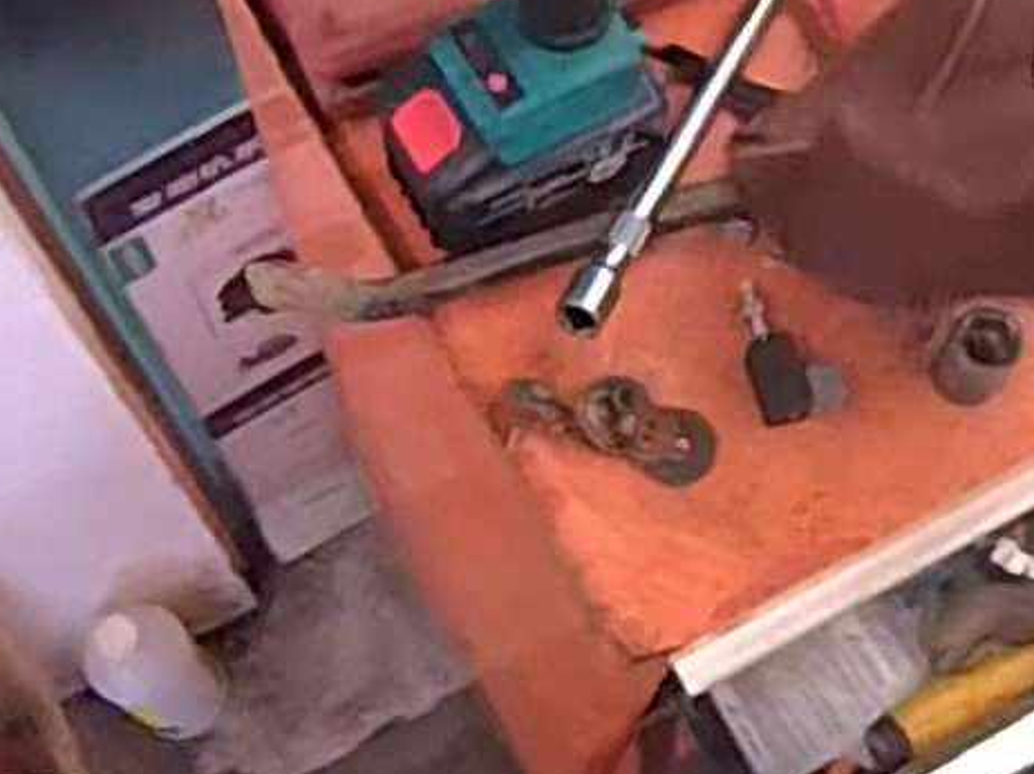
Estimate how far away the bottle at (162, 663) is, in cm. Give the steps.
Opposite edges: (90, 625), (223, 714)
Real span ≈ 15.7 cm
Span in the image = √((223 - 90)² + (714 - 625)²) = 160 px
Focal length ≈ 1510 px
Depth = focal length × real span / span in the image = 1510 × 15.7 / 160 = 148.2 cm
